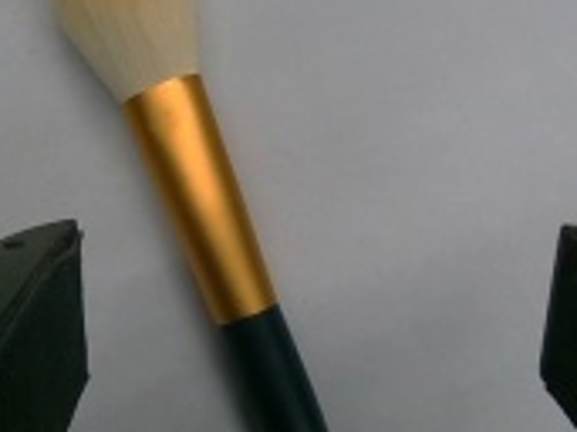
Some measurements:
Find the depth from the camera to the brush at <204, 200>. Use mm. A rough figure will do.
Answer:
141 millimetres
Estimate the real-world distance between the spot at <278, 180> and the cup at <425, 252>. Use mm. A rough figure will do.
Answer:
This photo doesn't show any cup.
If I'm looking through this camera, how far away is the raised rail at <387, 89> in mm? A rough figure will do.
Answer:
This image doesn't seem to have a raised rail in it.
